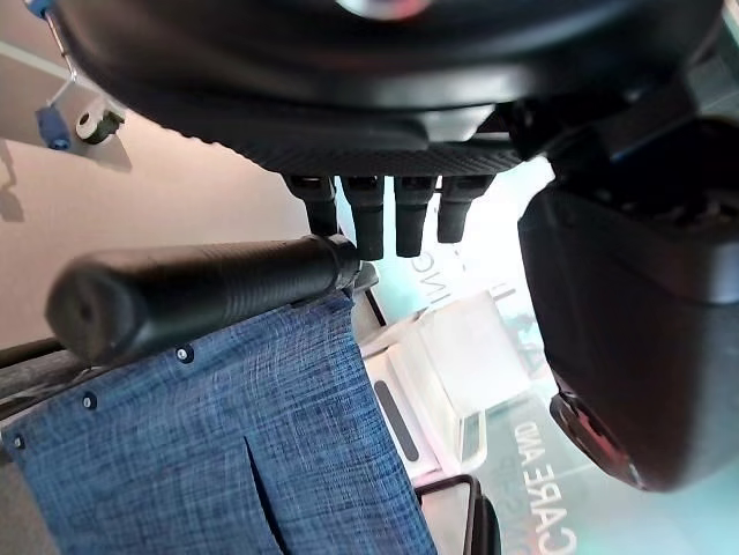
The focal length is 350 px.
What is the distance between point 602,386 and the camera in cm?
7.3

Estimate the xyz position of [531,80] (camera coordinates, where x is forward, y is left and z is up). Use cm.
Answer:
(4.6, -1.9, 2.7)

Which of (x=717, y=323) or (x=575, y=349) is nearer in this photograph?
(x=717, y=323)

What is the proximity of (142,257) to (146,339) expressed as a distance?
0.02m

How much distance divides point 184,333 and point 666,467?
107mm

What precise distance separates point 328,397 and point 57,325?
152 millimetres

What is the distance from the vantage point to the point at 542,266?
0.07 metres

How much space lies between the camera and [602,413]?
7.6cm

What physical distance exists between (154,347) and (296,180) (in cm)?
6.0

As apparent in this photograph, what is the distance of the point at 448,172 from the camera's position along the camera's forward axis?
79 mm

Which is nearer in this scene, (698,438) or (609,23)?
(609,23)

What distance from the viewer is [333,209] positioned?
135 millimetres

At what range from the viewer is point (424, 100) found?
0.05 meters

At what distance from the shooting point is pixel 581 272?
0.208ft

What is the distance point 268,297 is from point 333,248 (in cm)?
4.3

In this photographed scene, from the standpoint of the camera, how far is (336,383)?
0.696 feet

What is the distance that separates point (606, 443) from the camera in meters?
0.08

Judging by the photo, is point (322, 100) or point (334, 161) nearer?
point (322, 100)

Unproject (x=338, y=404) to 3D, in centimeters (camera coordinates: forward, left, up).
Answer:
(21.2, 2.9, -6.9)

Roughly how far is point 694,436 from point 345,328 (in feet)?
0.56

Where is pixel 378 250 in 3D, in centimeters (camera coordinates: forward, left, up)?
(15.4, 0.4, 1.8)
